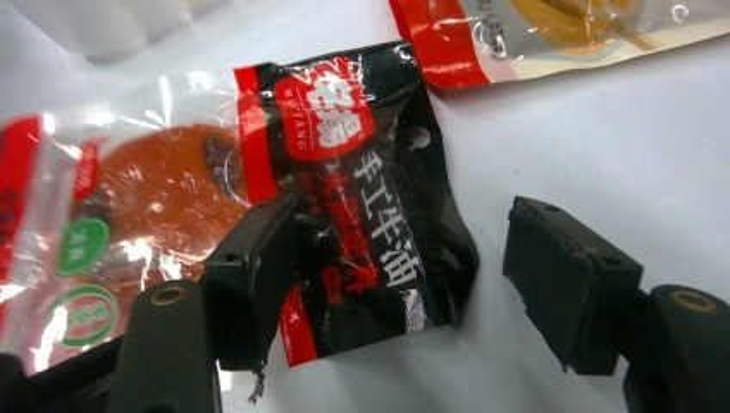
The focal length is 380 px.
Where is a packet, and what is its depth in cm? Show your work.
Pixel: (488, 42)
Opposite edges: (414, 43), (687, 43)
Size in the image = 687 - 414 = 273 px
Physical size: about 9.3 cm
Depth = focal length * physical size / size in the image = 380 * 9.3 / 273 = 12.9 cm
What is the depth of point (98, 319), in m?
0.096
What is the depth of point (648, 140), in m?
0.120
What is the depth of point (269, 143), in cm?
12.0
